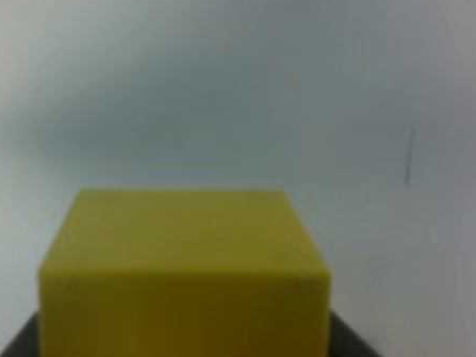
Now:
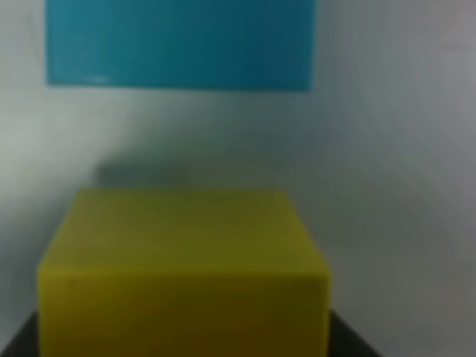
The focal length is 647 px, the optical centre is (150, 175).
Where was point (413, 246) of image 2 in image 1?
out of view
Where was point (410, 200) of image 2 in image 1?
out of view
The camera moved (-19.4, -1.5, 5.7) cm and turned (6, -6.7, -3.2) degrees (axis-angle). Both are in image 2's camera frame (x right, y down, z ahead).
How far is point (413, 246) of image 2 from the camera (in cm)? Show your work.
Match in image 1: out of view, so can't triangulate
Estimated depth ≈ 14.1 cm
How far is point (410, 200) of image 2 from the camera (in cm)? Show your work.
Match in image 1: out of view, so can't triangulate
Estimated depth ≈ 14.0 cm
